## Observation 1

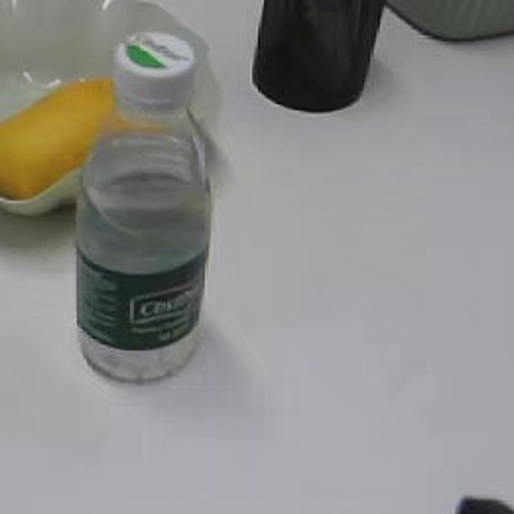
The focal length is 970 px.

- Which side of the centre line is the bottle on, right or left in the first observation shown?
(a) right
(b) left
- (b) left
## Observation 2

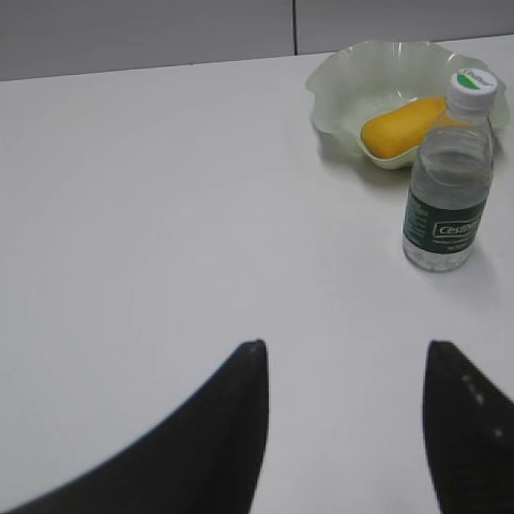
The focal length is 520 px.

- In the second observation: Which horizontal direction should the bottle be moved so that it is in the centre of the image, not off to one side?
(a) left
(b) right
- (a) left
